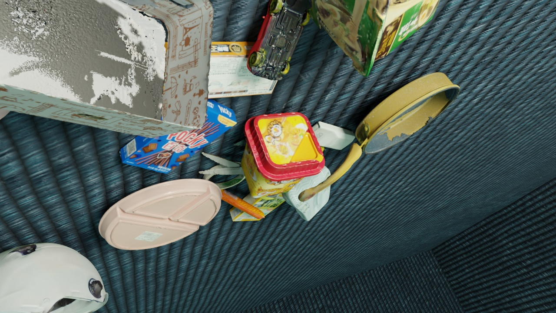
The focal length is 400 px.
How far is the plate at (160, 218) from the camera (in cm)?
74.5
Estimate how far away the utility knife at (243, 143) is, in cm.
74.4
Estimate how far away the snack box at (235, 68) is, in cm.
49.4
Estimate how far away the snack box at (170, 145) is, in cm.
58.2
